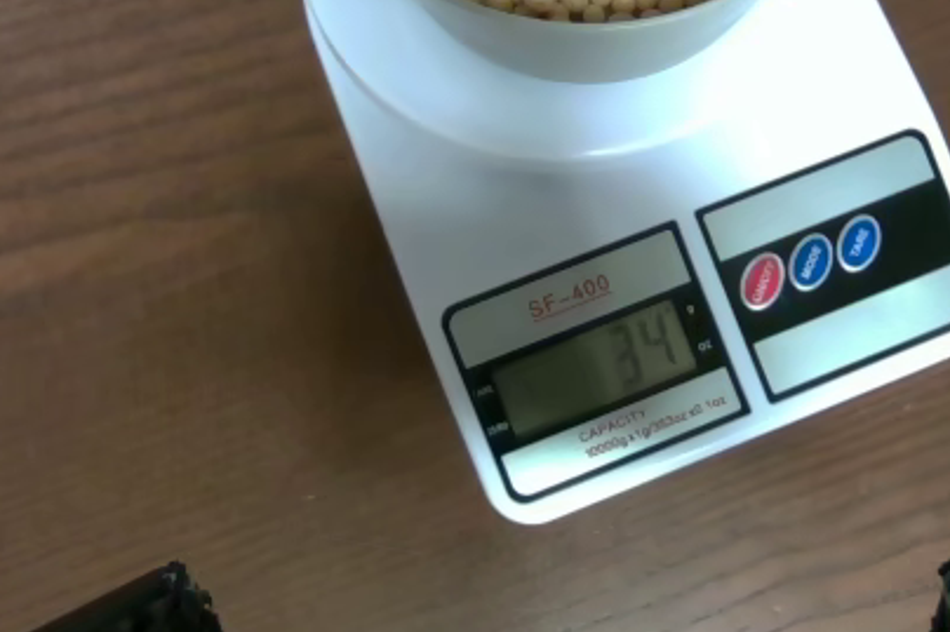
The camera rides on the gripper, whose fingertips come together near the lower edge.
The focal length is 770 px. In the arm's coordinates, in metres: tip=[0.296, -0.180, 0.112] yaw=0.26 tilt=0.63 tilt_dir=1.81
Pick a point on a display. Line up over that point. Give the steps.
Display: pixel (626, 355)
Going straight down, the gripper lands at: (568, 553)
Gap right in the picture ≈ 0.014 m
Gap up in the picture ≈ 0.053 m
Picture right, in the arm's axes = (cos(yaw), sin(yaw)) = (cos(0.26), sin(0.26)) = (0.966, 0.257)
Picture up, in the arm's axes = (-sin(yaw), cos(yaw)) = (-0.257, 0.966)
Move = gap right × picture right + gap up × picture up = 0.014 × (0.966, 0.257) + 0.053 × (-0.257, 0.966) = (0.000, 0.055) m
Goal = tip + move = (0.296, -0.180) + (0.000, 0.055) = (0.296, -0.125) m
Length of the move = √(0.000² + 0.055²) = 0.055 m
Lined up before moving (within 0.02 m)? 0.055 ≥ 0.02, so no
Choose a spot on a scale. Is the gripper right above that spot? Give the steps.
Scale: pixel (690, 247)
Going straight down, the gripper lands at: (568, 553)
Gap right in the picture ≈ 0.031 m
Gap up in the picture ≈ 0.083 m
Picture right, in the arm's axes = (cos(yaw), sin(yaw)) = (cos(0.26), sin(0.26)) = (0.966, 0.257)
Picture up, in the arm's axes = (-sin(yaw), cos(yaw)) = (-0.257, 0.966)
Move = gap right × picture right + gap up × picture up = 0.031 × (0.966, 0.257) + 0.083 × (-0.257, 0.966) = (0.009, 0.088) m
Goal = tip + move = (0.296, -0.180) + (0.009, 0.088) = (0.305, -0.092) m
Length of the move = √(0.009² + 0.088²) = 0.088 m
Lined up (within 0.02 m)? 0.088 ≥ 0.02, so no
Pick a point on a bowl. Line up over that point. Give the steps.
Bowl: pixel (589, 52)
Going straight down, the gripper lands at: (568, 553)
Gap right in the picture ≈ 0.003 m
Gap up in the picture ≈ 0.114 m
Picture right, in the arm's axes = (cos(yaw), sin(yaw)) = (cos(0.26), sin(0.26)) = (0.966, 0.257)
Picture up, in the arm's axes = (-sin(yaw), cos(yaw)) = (-0.257, 0.966)
Move = gap right × picture right + gap up × picture up = 0.003 × (0.966, 0.257) + 0.114 × (-0.257, 0.966) = (-0.026, 0.111) m
Goal = tip + move = (0.296, -0.180) + (-0.026, 0.111) = (0.270, -0.069) m
Length of the move = √((-0.026)² + 0.111²) = 0.114 m
Lined up before moving (within 0.02 m)? 0.114 ≥ 0.02, so no
